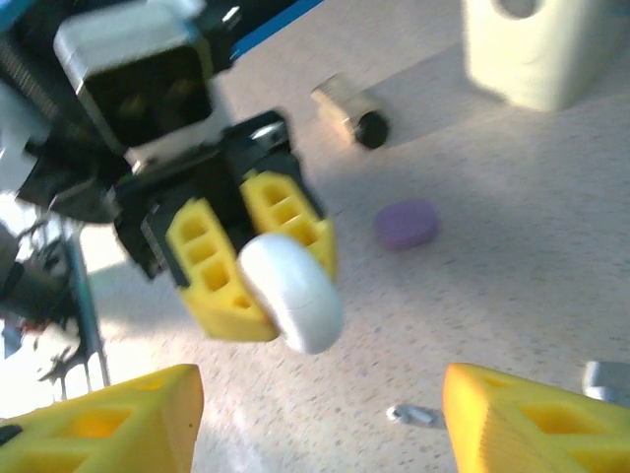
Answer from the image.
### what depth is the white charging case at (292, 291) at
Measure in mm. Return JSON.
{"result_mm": 127}

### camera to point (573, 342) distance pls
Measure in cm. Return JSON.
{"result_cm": 28.7}

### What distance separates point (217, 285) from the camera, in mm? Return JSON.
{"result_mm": 150}

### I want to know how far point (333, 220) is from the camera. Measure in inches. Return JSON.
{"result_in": 16.3}

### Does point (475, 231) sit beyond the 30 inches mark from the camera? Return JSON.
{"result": false}

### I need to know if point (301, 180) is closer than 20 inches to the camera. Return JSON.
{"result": true}

